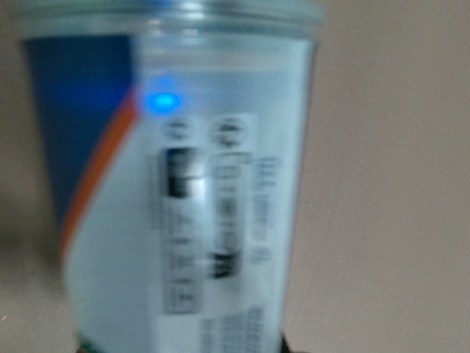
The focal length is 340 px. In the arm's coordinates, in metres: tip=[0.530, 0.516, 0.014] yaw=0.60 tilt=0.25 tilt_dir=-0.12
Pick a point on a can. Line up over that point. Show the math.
Can: pixel (183, 217)
Going straight down, the gripper lands at: (184, 313)
Error right in the picture ≈ -0.008 m
Error up in the picture ≈ 0.080 m
Picture right, in the arm's axes = (cos(yaw), sin(yaw)) = (cos(0.60), sin(0.60)) = (0.825, 0.565)
Picture up, in the arm's axes = (-sin(yaw), cos(yaw)) = (-0.565, 0.825)
Move = error right × picture right + error up × picture up = -0.008 × (0.825, 0.565) + 0.080 × (-0.565, 0.825) = (-0.052, 0.061) m
Target = tip + move = (0.530, 0.516) + (-0.052, 0.061) = (0.478, 0.577) m
Distance to move = √((-0.052)² + 0.061²) = 0.080 m
Already lined up (within 0.02 m)? 0.080 ≥ 0.02, so no
